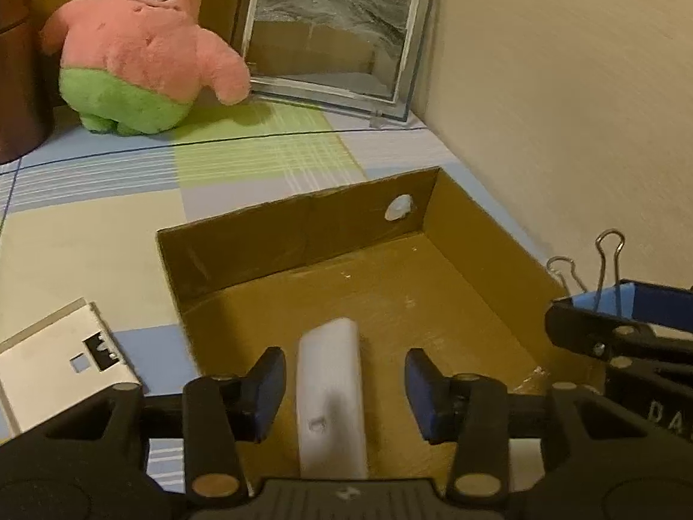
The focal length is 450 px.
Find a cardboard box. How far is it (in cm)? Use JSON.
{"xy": [301, 228], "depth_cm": 29.4}
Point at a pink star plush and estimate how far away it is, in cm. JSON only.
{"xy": [144, 41], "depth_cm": 34.2}
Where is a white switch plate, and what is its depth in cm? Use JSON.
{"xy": [61, 366], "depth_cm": 23.0}
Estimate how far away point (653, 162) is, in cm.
26.4
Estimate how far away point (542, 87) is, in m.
0.35
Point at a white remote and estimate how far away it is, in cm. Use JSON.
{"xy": [332, 395], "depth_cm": 23.0}
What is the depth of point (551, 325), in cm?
17.4
